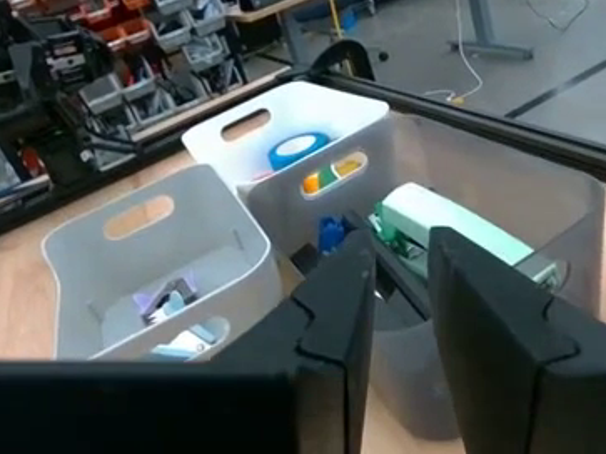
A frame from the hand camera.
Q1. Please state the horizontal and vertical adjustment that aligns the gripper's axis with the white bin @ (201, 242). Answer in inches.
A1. Left: 5.3 inches, down: 6.9 inches.

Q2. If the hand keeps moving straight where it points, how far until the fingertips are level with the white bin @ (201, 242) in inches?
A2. Approx. 12.3 inches.

